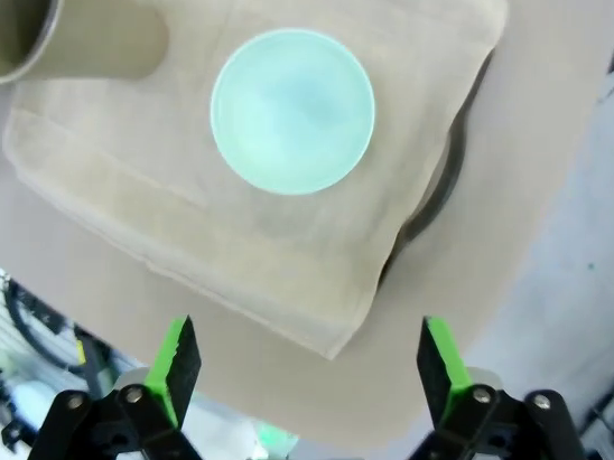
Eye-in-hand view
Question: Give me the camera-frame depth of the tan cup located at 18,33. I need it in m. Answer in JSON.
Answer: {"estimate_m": 0.226}

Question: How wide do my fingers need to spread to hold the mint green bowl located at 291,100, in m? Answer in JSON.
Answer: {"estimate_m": 0.115}

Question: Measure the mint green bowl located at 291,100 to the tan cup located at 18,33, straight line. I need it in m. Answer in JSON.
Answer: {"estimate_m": 0.212}

